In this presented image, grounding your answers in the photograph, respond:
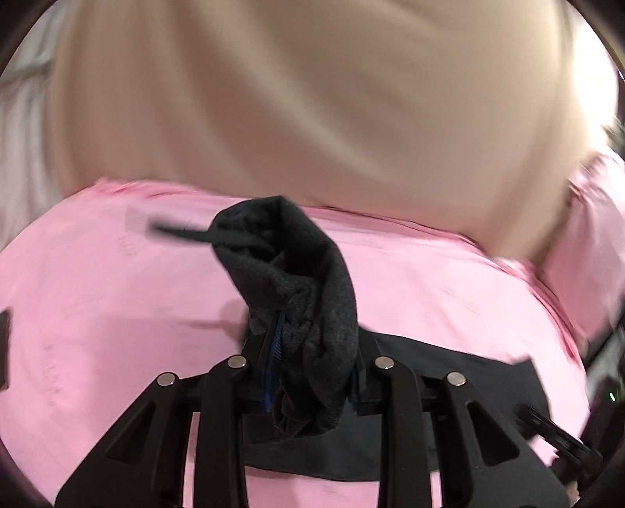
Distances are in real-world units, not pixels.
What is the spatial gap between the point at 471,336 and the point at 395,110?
1.485ft

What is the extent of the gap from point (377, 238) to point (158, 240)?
51.3 centimetres

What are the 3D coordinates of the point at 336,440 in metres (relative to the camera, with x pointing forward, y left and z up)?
(0.205, -0.028, -0.204)

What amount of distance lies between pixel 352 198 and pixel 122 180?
2.221 ft

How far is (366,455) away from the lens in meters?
0.192

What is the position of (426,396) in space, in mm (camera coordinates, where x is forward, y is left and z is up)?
(63, -38, -46)

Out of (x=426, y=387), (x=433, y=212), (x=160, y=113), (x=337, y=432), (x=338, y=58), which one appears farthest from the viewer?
(x=433, y=212)

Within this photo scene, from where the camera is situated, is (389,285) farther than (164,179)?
No

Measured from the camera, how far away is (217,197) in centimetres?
57.8

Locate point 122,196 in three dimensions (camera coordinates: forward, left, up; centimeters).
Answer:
(53.2, 55.9, 17.1)

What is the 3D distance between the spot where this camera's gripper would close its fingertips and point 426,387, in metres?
0.076

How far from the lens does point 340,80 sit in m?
0.336

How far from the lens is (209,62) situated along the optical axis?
32.3 cm

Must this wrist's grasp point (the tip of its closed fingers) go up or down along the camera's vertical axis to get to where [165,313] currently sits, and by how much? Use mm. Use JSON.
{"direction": "down", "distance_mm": 53}

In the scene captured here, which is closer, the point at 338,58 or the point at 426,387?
the point at 426,387

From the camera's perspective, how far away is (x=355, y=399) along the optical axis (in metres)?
0.068

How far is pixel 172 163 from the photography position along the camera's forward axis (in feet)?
1.691

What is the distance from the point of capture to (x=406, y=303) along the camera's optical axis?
0.429 metres

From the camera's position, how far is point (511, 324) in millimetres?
421

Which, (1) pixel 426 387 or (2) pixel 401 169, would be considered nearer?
(1) pixel 426 387

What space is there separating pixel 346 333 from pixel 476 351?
422mm

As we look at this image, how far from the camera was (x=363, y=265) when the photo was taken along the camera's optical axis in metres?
0.505

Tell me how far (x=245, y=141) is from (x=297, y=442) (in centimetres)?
52.2

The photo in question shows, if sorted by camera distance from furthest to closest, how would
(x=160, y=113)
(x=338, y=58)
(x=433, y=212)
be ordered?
(x=433, y=212) → (x=160, y=113) → (x=338, y=58)

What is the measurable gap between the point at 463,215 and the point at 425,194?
16.1 centimetres

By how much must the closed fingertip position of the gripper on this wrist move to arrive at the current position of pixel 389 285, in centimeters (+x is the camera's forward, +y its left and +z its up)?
(33.5, -15.6, -2.8)

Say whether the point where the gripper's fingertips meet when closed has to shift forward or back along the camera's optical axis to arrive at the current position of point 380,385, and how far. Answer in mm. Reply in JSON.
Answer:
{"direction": "back", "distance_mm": 61}
